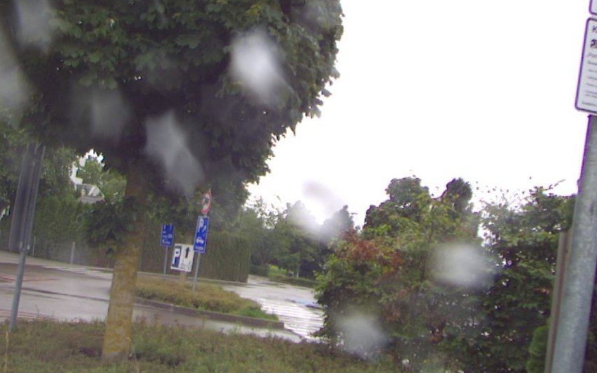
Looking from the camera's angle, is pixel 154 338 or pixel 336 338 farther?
pixel 336 338

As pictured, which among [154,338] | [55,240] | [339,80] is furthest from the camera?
[55,240]

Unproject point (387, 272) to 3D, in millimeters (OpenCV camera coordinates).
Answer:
(1067, 1027, 8697)

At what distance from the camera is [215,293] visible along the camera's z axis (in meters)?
19.2

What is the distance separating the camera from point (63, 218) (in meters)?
31.3

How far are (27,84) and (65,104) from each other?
320 mm

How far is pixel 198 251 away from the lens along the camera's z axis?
17.9 meters

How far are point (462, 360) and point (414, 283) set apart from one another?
100 cm

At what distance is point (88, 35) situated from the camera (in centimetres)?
436

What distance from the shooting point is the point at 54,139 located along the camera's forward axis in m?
5.70

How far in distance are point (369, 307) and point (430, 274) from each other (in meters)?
0.82

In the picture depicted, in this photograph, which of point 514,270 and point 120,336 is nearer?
point 120,336

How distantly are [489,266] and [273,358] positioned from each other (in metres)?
2.59

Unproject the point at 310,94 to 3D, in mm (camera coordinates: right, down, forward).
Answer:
(74, -675, 5466)

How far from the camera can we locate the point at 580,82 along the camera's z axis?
4672 mm

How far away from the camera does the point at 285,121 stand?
5403mm

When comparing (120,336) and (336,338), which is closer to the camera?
(120,336)

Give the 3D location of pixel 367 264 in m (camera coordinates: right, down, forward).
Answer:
(0.87, 0.98, 9.20)

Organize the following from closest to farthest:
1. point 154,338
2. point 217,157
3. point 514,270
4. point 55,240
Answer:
point 217,157 < point 154,338 < point 514,270 < point 55,240

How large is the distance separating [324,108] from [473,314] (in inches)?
115

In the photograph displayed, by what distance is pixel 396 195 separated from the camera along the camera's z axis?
129 feet

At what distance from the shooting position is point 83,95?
517 centimetres

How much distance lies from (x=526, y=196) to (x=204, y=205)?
3906 mm
